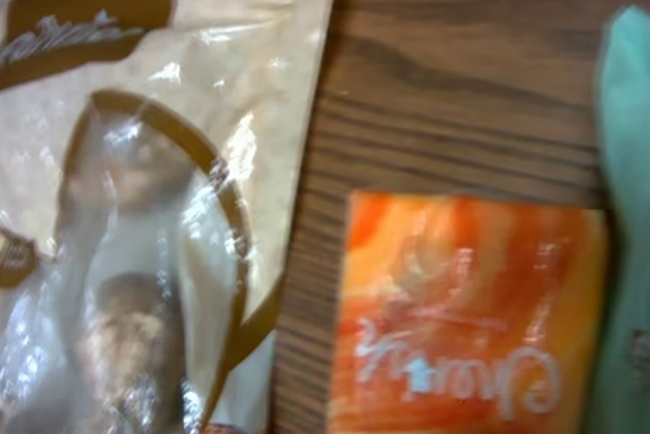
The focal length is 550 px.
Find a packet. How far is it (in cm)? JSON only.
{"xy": [475, 277], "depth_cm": 10.5}
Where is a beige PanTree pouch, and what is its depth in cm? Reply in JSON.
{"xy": [134, 93], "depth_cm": 13.4}
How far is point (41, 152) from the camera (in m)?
0.15
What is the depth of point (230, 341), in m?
0.15
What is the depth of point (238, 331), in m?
0.15
